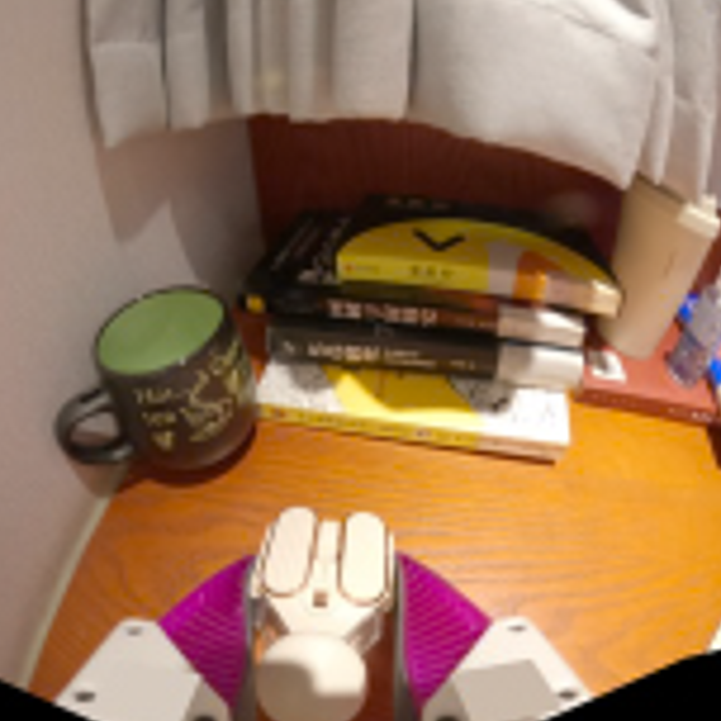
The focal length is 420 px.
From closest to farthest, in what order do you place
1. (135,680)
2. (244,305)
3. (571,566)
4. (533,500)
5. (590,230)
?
(135,680) → (571,566) → (533,500) → (244,305) → (590,230)

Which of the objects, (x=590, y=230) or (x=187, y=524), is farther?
(x=590, y=230)

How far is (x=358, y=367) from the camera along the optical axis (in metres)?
0.287

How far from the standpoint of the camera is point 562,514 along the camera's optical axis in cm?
22.9

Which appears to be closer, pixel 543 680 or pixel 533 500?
pixel 543 680

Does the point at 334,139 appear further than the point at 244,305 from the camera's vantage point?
Yes

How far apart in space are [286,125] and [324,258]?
16.0 centimetres

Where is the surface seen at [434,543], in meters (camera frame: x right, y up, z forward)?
(0.044, -0.103, 0.218)

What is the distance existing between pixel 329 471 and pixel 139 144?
25.2 centimetres

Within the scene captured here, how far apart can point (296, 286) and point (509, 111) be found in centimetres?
19.2

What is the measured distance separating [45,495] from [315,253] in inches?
10.08

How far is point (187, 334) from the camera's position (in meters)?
0.204

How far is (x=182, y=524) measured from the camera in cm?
22.2

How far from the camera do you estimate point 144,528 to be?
0.714 feet

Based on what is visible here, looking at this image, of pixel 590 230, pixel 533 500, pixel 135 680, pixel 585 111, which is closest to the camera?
pixel 135 680

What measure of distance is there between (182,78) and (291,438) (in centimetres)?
25.2

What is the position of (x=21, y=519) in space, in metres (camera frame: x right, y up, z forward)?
(-0.182, -0.082, 0.155)

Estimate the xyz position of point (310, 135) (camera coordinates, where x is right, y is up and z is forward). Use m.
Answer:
(-0.042, 0.217, 0.353)

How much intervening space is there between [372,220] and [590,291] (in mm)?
177

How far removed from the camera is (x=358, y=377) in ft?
0.927

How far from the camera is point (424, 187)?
370 millimetres

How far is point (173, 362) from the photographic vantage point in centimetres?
18.7

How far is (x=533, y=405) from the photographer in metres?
0.259
